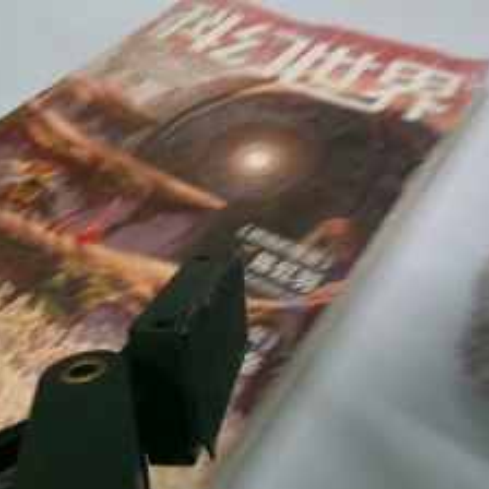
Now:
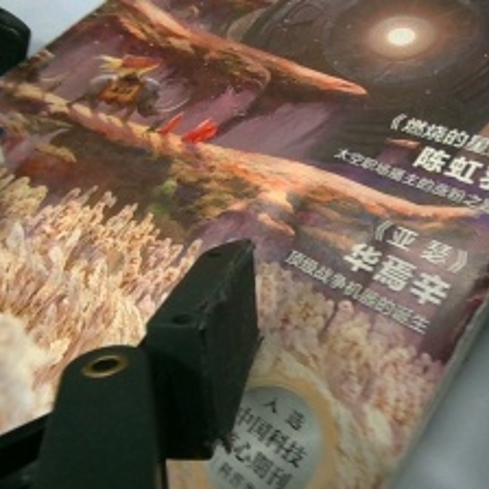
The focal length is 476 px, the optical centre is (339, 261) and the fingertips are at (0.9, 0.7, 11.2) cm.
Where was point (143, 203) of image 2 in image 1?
[36, 294]
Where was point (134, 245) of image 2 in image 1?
[25, 329]
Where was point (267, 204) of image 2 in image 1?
[136, 295]
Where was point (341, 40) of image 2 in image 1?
[212, 160]
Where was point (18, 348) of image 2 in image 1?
out of view
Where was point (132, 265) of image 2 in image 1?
[21, 345]
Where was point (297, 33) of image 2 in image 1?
[178, 152]
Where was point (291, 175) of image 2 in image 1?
[158, 273]
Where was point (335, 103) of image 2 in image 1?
[199, 214]
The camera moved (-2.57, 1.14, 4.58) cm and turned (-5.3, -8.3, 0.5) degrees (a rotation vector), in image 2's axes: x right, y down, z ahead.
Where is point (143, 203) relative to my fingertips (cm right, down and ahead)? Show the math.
Match in image 1: (36, 294)
Lens distortion: small
With the camera's turn undone = (36, 294) rotated by (5.3, 8.3, -0.5) degrees = (126, 251)
Parallax in y = 251 - 203 = 48 px
Pixels from centre = 251 - 261 = -10 px
Depth = (focal length * move down - pixels from centre * move ahead) / parallax = (476 * 1.14 - (-10) * 4.58) / 48 = (542.64 - (-45.8)) / 48 = 588.44 / 48 = 12.3 cm
Right of the camera = (x - centre x) * depth / focal length = (143 - 339) * 12.3 / 476 = -5.1 cm
Down from the camera = (y - centre y) * depth / focal length = (203 - 261) * 12.3 / 476 = -1.5 cm
Offset = (right, down, depth) - fingertips = (-5.1, -1.5, 12.3) - (0.9, 0.7, 11.2) = (-6.0, -2.2, 1.1) cm
If I closed now, would that point be between the fingertips? no
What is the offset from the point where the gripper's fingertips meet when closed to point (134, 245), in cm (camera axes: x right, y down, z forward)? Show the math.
Match in image 1: (25, 329)
Lens distortion: small
With the camera's turn undone = (25, 329) rotated by (5.3, 8.3, -0.5) degrees = (118, 283)
Parallax in y = 283 - 245 = 38 px
Pixels from centre = 283 - 261 = 22 px
Depth = (focal length * move down - pixels from centre * move ahead) / parallax = (476 * 1.14 - 22 * 4.58) / 38 = (542.64 - 100.76) / 38 = 441.88 / 38 = 11.6 cm
Right of the camera = (x - centre x) * depth / focal length = (134 - 339) * 11.6 / 476 = -5.0 cm
Down from the camera = (y - centre y) * depth / focal length = (245 - 261) * 11.6 / 476 = -0.4 cm
Offset = (right, down, depth) - fingertips = (-5.0, -0.4, 11.6) - (0.9, 0.7, 11.2) = (-5.9, -1.1, 0.4) cm
If I closed now, would that point be between the fingertips? no
